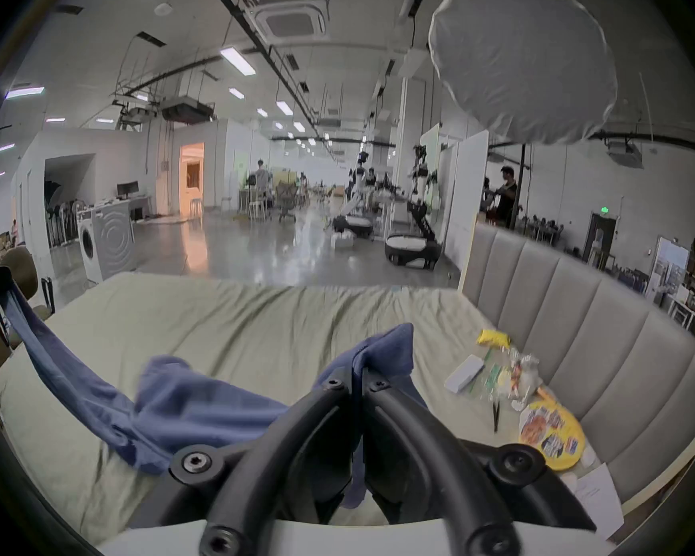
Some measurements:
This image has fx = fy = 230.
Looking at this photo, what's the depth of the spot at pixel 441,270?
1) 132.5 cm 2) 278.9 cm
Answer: 2) 278.9 cm
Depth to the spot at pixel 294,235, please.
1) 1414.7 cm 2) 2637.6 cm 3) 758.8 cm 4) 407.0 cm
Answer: 4) 407.0 cm
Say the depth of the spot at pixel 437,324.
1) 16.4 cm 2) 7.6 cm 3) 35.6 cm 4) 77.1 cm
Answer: 4) 77.1 cm
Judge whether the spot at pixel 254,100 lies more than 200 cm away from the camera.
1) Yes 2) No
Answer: 1) Yes
